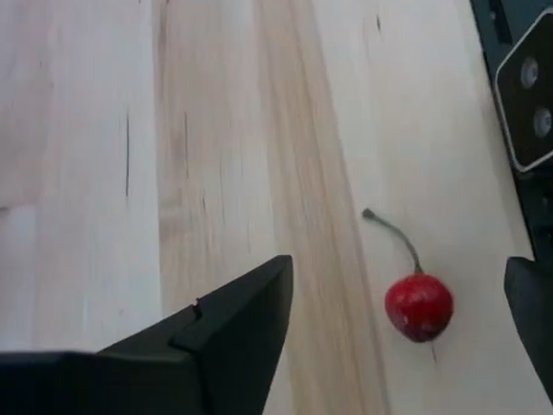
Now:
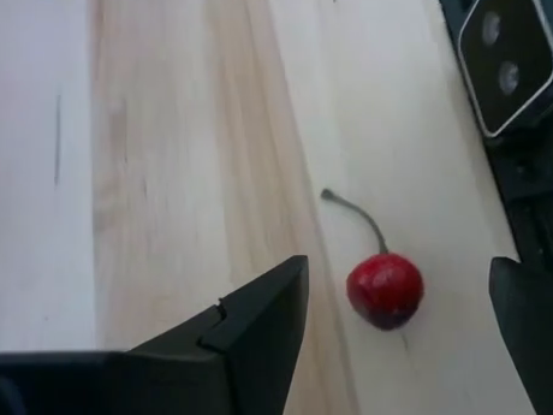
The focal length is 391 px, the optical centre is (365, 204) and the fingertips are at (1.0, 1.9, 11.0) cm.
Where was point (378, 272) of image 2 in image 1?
[413, 290]
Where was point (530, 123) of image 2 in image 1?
out of view
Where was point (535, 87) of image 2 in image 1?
out of view
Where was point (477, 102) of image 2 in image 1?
[510, 138]
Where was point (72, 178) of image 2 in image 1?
[140, 190]
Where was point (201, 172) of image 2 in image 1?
[254, 187]
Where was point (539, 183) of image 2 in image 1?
out of view
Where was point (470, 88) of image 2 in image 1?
[504, 124]
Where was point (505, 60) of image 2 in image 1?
[540, 105]
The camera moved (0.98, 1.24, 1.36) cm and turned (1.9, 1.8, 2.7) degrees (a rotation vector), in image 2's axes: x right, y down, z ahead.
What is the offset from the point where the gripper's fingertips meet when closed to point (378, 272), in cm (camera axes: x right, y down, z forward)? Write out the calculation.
In image 1: (413, 290)
Lens distortion: small
With the camera's turn undone = (413, 290) rotated by (-1.9, -1.8, -2.7) degrees = (405, 301)
Parallax in y = 301 - 272 = 29 px
Pixels from centre = 301 - 204 = 97 px
Depth = (focal length * move down - pixels from centre * move ahead) / parallax = (391 * 1.24 - 97 * 1.36) / 29 = (484.84 - 131.92) / 29 = 352.92 / 29 = 12.2 cm
Right of the camera = (x - centre x) * depth / focal length = (378 - 365) * 12.2 / 391 = 0.4 cm
Down from the camera = (y - centre y) * depth / focal length = (272 - 204) * 12.2 / 391 = 2.1 cm
From the fingertips = (right, down, depth) - fingertips = (0.4, 2.1, 12.2) - (1.0, 1.9, 11.0) = (-0.6, 0.2, 1.2) cm
Is that point where the fingertips would close? maybe
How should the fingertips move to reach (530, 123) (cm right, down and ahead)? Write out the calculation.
In image 1: out of view, so can't triangulate
Estimated depth ≈ 11.6 cm
Right of the camera = (x - centre x) * depth / focal length = (530 - 365) * 11.6 / 391 = 4.9 cm
Down from the camera = (y - centre y) * depth / focal length = (123 - 204) * 11.6 / 391 = -2.4 cm
From the fingertips = (right, down, depth) - fingertips = (4.9, -2.4, 11.6) - (1.0, 1.9, 11.0) = (3.9, -4.3, 0.6) cm
Is that point where the fingertips would close? no
